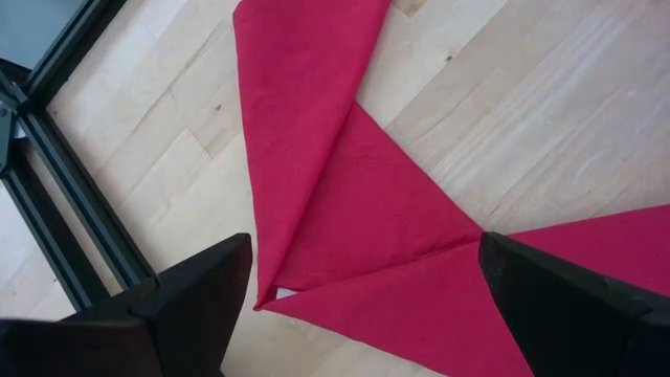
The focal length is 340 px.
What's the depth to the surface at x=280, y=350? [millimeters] ~270 millimeters
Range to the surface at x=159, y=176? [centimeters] ~32.2 centimeters
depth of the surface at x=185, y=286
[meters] ~0.070 meters
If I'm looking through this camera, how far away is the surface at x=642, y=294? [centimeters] ~6.5 centimeters
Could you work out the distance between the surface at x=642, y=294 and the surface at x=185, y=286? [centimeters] ~9.0 centimeters
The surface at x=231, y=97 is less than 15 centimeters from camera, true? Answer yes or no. No
